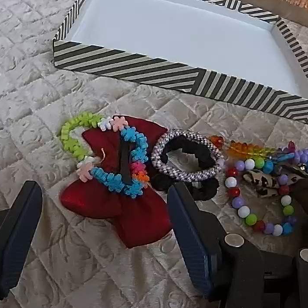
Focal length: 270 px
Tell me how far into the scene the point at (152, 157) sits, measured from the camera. The camera is 19.9 centimeters from the point at (152, 157).
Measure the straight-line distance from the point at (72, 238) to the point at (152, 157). Looks like 8.2 centimeters.
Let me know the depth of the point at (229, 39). Looks like 36.5 centimeters.
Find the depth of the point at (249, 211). 20.3 centimeters from the camera.
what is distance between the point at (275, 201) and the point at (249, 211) It's about 4.0 centimeters.
